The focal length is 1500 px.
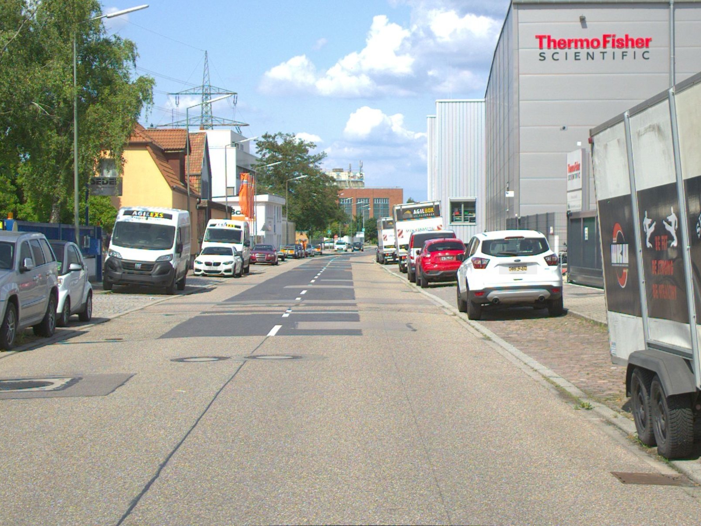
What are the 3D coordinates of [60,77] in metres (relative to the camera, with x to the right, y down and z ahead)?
(-7.86, -4.98, 40.77)

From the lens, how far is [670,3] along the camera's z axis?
58162 millimetres

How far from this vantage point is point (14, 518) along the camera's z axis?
28.2ft

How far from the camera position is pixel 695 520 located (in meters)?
8.70

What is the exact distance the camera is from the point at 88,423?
13042 millimetres

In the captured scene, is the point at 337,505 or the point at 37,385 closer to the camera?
the point at 337,505

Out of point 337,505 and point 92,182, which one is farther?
point 92,182

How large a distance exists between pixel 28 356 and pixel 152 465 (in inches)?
429

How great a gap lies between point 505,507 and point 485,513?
0.95 feet

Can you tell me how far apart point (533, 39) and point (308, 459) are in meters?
49.4

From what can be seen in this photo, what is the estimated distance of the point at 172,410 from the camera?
13.8 meters

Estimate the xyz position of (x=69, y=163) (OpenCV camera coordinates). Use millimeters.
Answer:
(-9512, -3347, 50857)

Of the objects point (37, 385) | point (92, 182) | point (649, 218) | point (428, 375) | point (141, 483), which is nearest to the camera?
point (141, 483)

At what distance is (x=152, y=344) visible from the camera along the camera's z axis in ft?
73.6

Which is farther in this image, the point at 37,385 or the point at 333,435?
the point at 37,385

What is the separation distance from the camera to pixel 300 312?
104ft

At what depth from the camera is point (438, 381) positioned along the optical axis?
55.7 feet

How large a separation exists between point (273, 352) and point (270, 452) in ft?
30.0

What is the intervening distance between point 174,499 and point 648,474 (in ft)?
11.2

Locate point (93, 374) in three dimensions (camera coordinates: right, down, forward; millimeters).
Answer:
(-3023, 1305, 17676)

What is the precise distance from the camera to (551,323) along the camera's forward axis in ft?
89.9

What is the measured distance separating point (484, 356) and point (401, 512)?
12039mm

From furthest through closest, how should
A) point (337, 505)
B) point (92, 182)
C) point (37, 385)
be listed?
1. point (92, 182)
2. point (37, 385)
3. point (337, 505)
